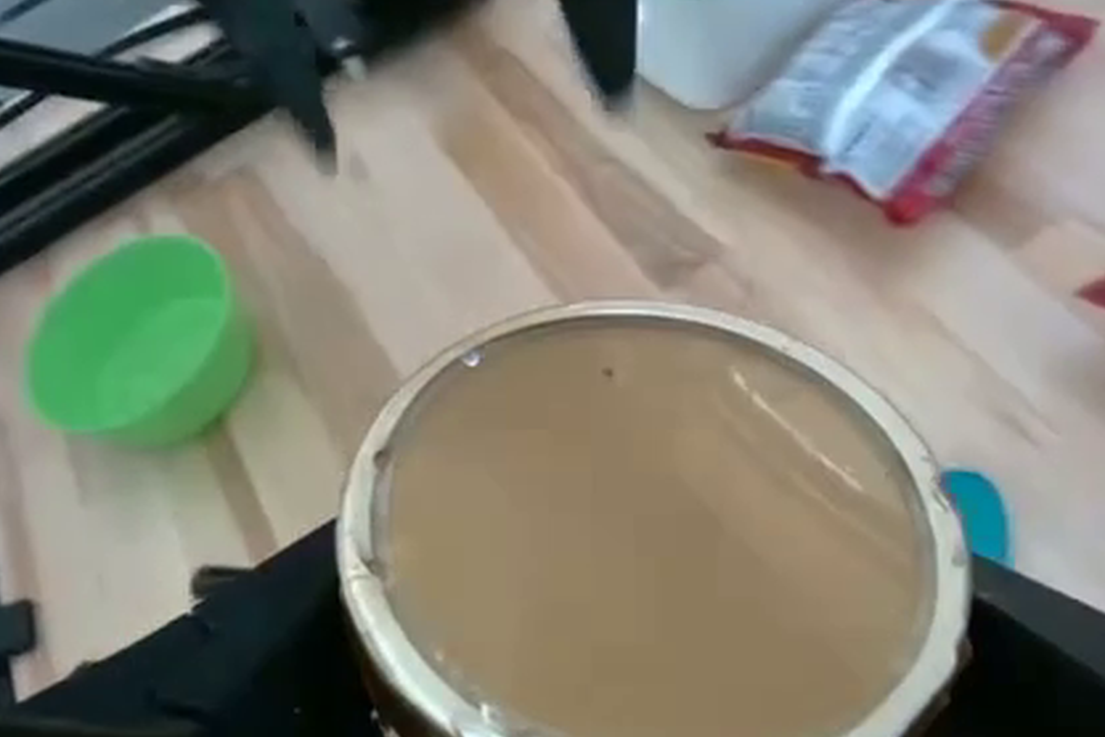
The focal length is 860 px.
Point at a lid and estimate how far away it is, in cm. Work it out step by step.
Pixel: (645, 544)
Edge pixels: (343, 538), (965, 573)
Size in pixels = sqrt((965 - 343)^2 + (573 - 538)^2) = 623 px
Actual size: about 5.7 cm
Depth = focal length * actual size / size in pixels = 860 * 5.7 / 623 = 7.9 cm
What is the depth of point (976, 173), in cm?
41.2
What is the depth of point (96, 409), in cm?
46.7
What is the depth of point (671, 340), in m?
0.097
